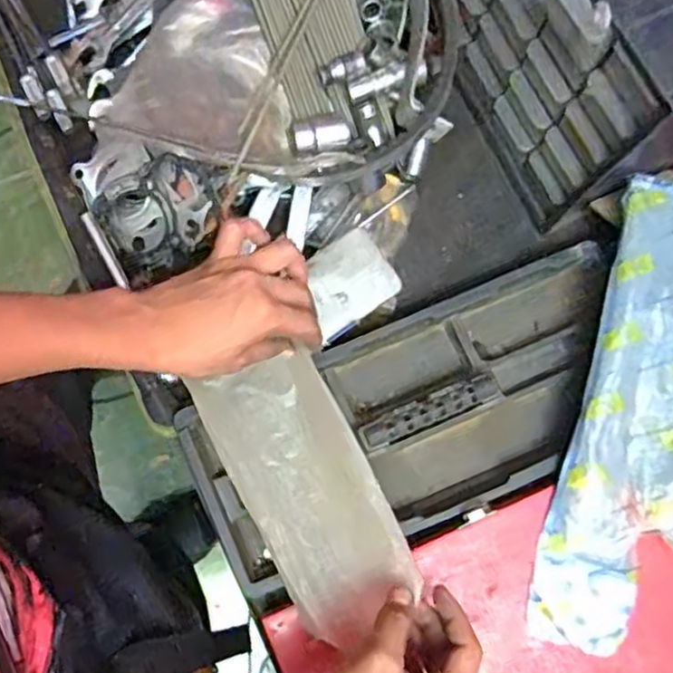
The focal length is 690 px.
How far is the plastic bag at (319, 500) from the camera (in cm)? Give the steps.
Endpoints: (235, 371), (369, 633)
Physical size: about 22.3 cm
Size in the image = sqrt((369 - 235)^2 + (633 - 371)^2) = 294 px
Distance from the camera = focal length * physical size / size in the image = 690 * 22.3 / 294 = 52.3 cm
